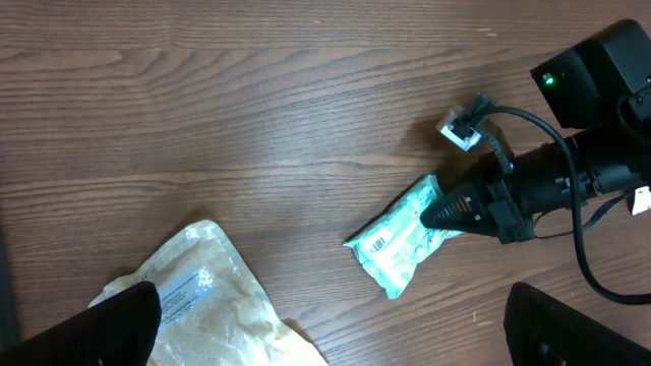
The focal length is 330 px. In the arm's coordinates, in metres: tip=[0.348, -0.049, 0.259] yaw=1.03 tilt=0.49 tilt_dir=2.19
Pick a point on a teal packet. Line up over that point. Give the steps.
Teal packet: at (394, 244)
Spot straight below the gripper: (274, 211)
Error right in the picture ≈ 0.130 m
Error up in the picture ≈ -0.035 m
Picture right, in the arm's axes = (cos(yaw), sin(yaw)) = (cos(1.03), sin(1.03)) = (0.515, 0.857)
Picture up, in the arm's axes = (-sin(yaw), cos(yaw)) = (-0.857, 0.515)
Move = error right × picture right + error up × picture up = 0.130 × (0.515, 0.857) + (-0.035) × (-0.857, 0.515) = (0.097, 0.093) m
Target = tip + move = (0.348, -0.049) + (0.097, 0.093) = (0.445, 0.044) m
Length of the move = √(0.097² + 0.093²) = 0.134 m
Lined up before moving (within 0.02 m)? 0.134 ≥ 0.02, so no
